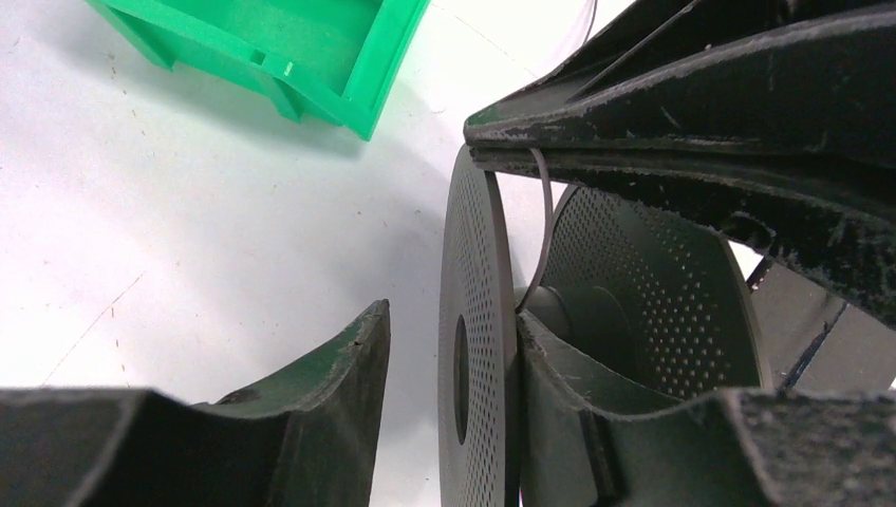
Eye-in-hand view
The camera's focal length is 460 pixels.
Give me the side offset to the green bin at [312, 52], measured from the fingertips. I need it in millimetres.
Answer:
That's 92 millimetres left.
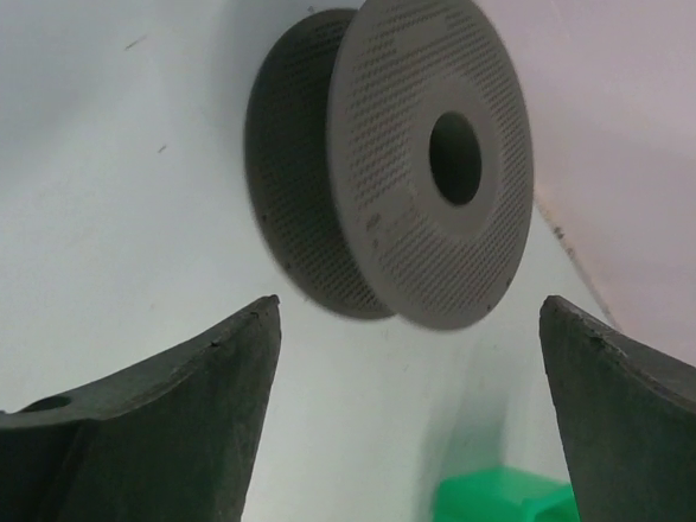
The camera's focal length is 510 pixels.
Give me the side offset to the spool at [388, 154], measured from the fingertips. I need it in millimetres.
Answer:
That's 11 millimetres left.
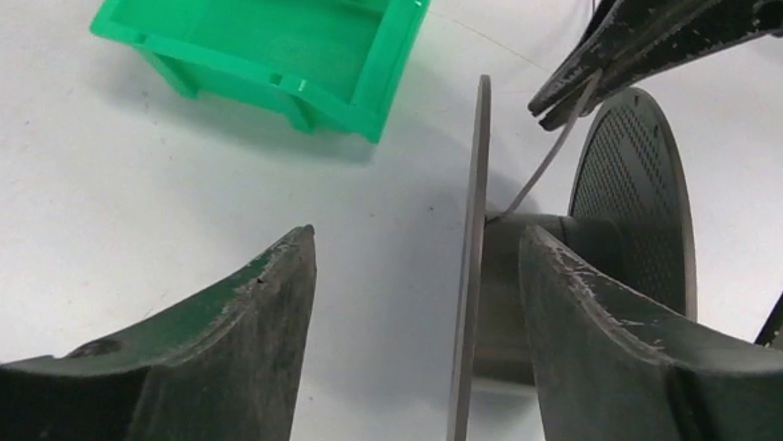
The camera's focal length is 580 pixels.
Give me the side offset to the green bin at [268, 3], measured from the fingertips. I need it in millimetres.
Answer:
That's 115 millimetres left.
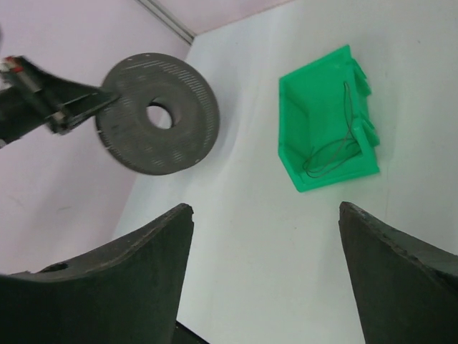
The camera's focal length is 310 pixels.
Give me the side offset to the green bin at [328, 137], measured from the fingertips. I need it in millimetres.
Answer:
That's 97 millimetres right.
